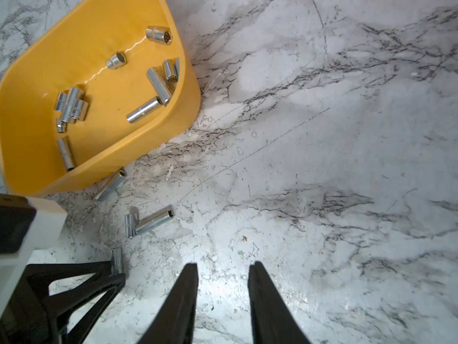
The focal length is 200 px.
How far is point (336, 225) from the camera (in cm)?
17.7
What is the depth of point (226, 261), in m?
0.202
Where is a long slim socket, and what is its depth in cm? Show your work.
Position in the image: (153, 105)
Opposite edges: (128, 121), (159, 100)
Size in pixels = sqrt((159 - 128)**2 + (121 - 100)**2) = 37 px
Real size ~ 4.8 cm
Distance from the camera = focal length * real size / size in pixels = 200 * 4.8 / 37 = 25.9 cm
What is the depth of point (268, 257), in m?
0.191
